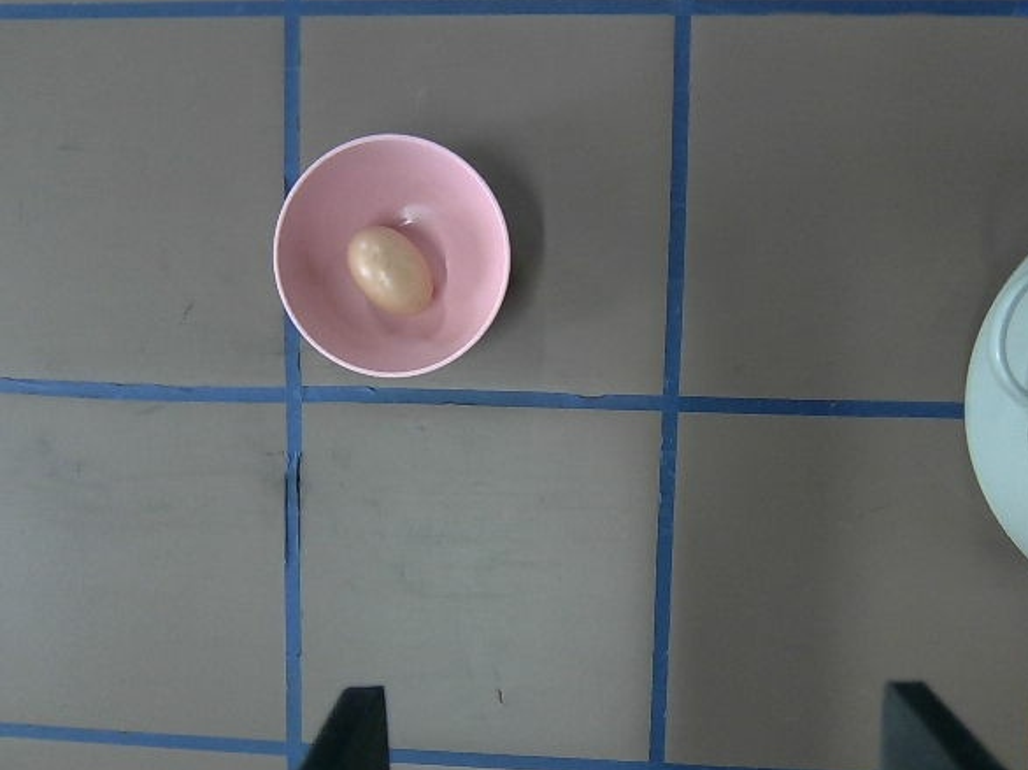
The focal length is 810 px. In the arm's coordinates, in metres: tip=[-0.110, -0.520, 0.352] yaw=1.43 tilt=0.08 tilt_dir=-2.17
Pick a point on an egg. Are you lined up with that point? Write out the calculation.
Egg: pixel (388, 267)
Going straight down, the gripper lands at: (626, 462)
Gap right in the picture ≈ -0.144 m
Gap up in the picture ≈ 0.122 m
Picture right, in the arm's axes = (cos(yaw), sin(yaw)) = (cos(1.43), sin(1.43)) = (0.140, 0.990)
Picture up, in the arm's axes = (-sin(yaw), cos(yaw)) = (-0.990, 0.140)
Move = gap right * picture right + gap up * picture up = -0.144 * (0.140, 0.990) + 0.122 * (-0.990, 0.140) = (-0.141, -0.125) m
Target = tip + move = (-0.110, -0.520) + (-0.141, -0.125) = (-0.251, -0.645) m
Length of the move = sqrt((-0.141)^2 + (-0.125)^2) = 0.188 m
Lined up (within 0.02 m)? 0.188 >= 0.02, so no
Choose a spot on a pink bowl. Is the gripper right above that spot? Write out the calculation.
Pink bowl: pixel (399, 181)
Going straight down, the gripper lands at: (626, 462)
Gap right in the picture ≈ -0.134 m
Gap up in the picture ≈ 0.172 m
Picture right, in the arm's axes = (cos(yaw), sin(yaw)) = (cos(1.43), sin(1.43)) = (0.140, 0.990)
Picture up, in the arm's axes = (-sin(yaw), cos(yaw)) = (-0.990, 0.140)
Move = gap right * picture right + gap up * picture up = -0.134 * (0.140, 0.990) + 0.172 * (-0.990, 0.140) = (-0.189, -0.109) m
Target = tip + move = (-0.110, -0.520) + (-0.189, -0.109) = (-0.299, -0.629) m
Length of the move = sqrt((-0.189)^2 + (-0.109)^2) = 0.218 m
Lined up (within 0.02 m)? 0.218 >= 0.02, so no
